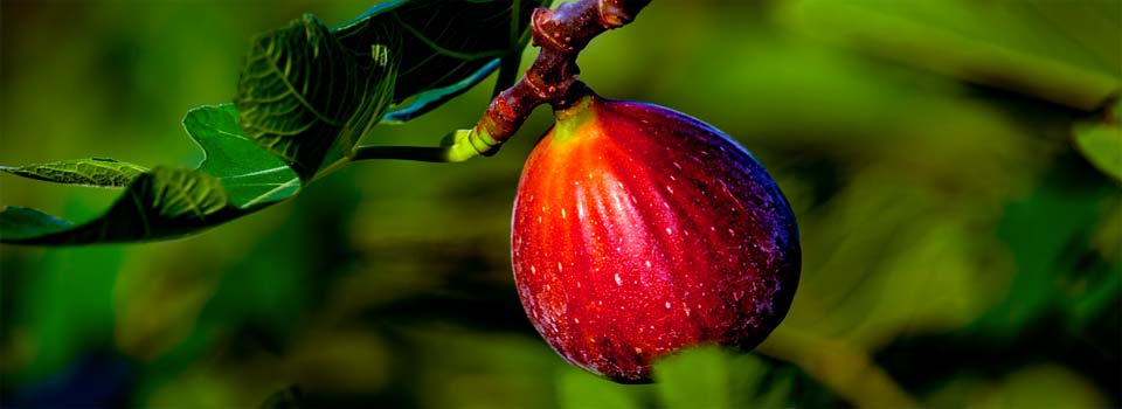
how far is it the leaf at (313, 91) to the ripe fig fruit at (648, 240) The distance of the leaf at (313, 91) from the ripe fig fruit at (648, 240) is about 62 mm.
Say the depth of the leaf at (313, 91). In camera coordinates, the leaf at (313, 91) has a depth of 288 mm.
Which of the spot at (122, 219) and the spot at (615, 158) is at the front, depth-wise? Comparing the spot at (122, 219) and the spot at (615, 158), the smaller distance from the camera belongs to the spot at (122, 219).
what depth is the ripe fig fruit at In camera coordinates, the ripe fig fruit has a depth of 306 mm.
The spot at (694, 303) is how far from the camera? The camera sees the spot at (694, 303) at a depth of 305 mm.
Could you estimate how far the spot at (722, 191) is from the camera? Along the camera's viewing axis, the spot at (722, 191) is 311 mm out.
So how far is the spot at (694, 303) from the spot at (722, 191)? The direct distance between the spot at (694, 303) and the spot at (722, 191) works out to 21 mm.
